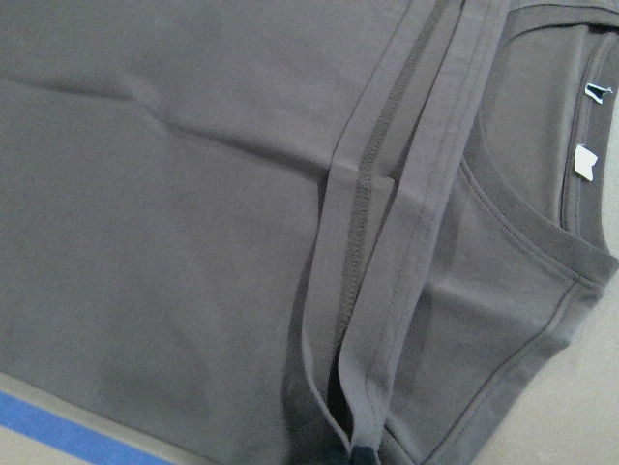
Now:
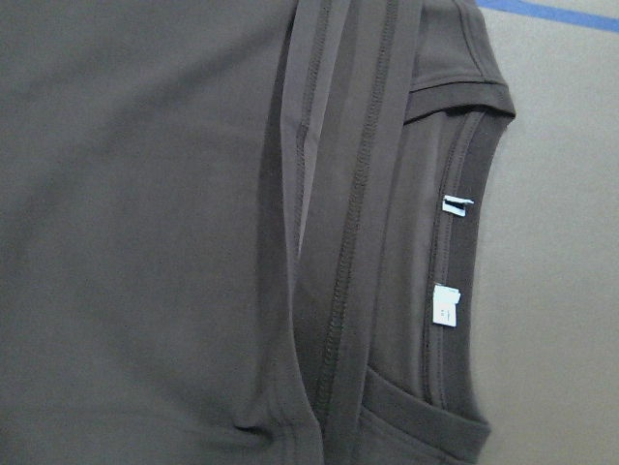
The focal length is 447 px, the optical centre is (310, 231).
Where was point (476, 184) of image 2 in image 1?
[613, 84]
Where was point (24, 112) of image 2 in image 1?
out of view
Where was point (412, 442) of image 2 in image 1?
[549, 260]
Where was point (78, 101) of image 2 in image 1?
out of view
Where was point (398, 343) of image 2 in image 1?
[543, 181]
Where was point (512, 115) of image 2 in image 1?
out of view
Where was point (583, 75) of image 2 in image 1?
out of view
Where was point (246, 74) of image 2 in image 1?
out of view
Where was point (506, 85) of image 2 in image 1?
out of view
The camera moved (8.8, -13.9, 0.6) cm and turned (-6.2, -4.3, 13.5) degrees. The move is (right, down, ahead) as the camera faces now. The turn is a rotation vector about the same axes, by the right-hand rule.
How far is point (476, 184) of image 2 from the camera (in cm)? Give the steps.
In image 1: (613, 84)
Lens distortion: small
Corrected for the turn = (613, 84) rotated by (6.2, 4.3, -13.5) degrees = (628, -61)
Shift in y = -61 - 184 = -245 px
Pixels from centre = -61 - 231 = -292 px
Depth = (focal length × move down - pixels from centre × move ahead) / shift = (447 × (-13.9) - (-292) × 0.6) / (-245) = (-6213.3 - (-175.2)) / (-245) = -6038.1 / (-245) = 24.6 cm
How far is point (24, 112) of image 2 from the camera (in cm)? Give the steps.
In image 1: out of view, so can't triangulate
Depth by eye ≈ 24.9 cm
